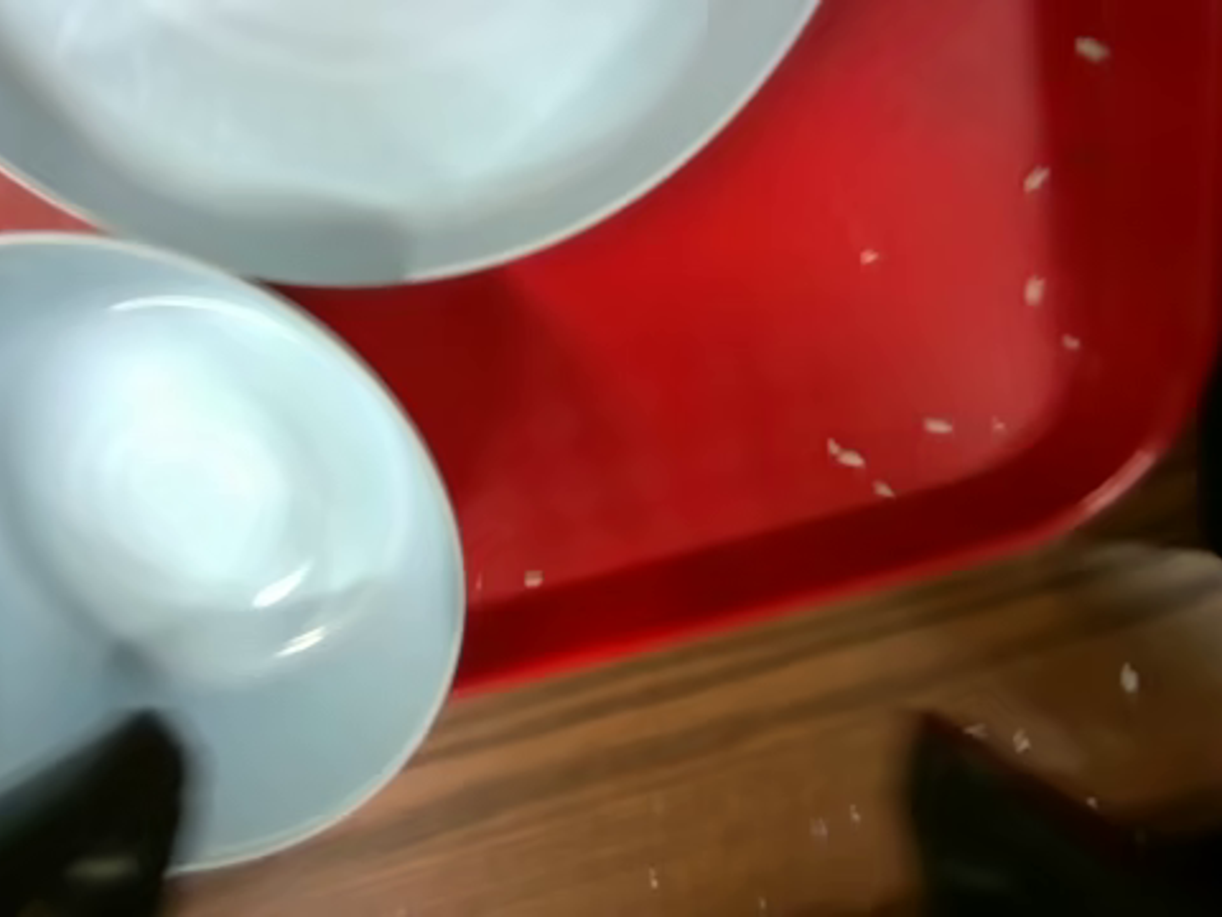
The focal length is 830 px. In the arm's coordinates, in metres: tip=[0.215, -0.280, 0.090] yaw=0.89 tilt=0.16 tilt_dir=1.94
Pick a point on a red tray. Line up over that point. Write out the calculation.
Red tray: at (749, 380)
Spot straight below the gripper: (507, 478)
Error right in the picture ≈ 0.053 m
Error up in the picture ≈ 0.022 m
Picture right, in the arm's axes = (cos(yaw), sin(yaw)) = (cos(0.89), sin(0.89)) = (0.629, 0.777)
Picture up, in the arm's axes = (-sin(yaw), cos(yaw)) = (-0.777, 0.629)
Move = error right * picture right + error up * picture up = 0.053 * (0.629, 0.777) + 0.022 * (-0.777, 0.629) = (0.016, 0.055) m
New position = tip + move = (0.215, -0.280) + (0.016, 0.055) = (0.231, -0.225) m
Distance to move = sqrt(0.016^2 + 0.055^2) = 0.057 m
Already lined up (within 0.02 m)? 0.057 >= 0.02, so no
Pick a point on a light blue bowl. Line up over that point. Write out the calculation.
Light blue bowl: at (90, 533)
Spot straight below the gripper: (507, 478)
Error right in the picture ≈ -0.090 m
Error up in the picture ≈ -0.007 m
Picture right, in the arm's axes = (cos(yaw), sin(yaw)) = (cos(0.89), sin(0.89)) = (0.629, 0.777)
Picture up, in the arm's axes = (-sin(yaw), cos(yaw)) = (-0.777, 0.629)
Move = error right * picture right + error up * picture up = -0.090 * (0.629, 0.777) + (-0.007) * (-0.777, 0.629) = (-0.051, -0.074) m
New position = tip + move = (0.215, -0.280) + (-0.051, -0.074) = (0.164, -0.354) m
Distance to move = sqrt((-0.051)^2 + (-0.074)^2) = 0.090 m
Already lined up (within 0.02 m)? 0.090 >= 0.02, so no
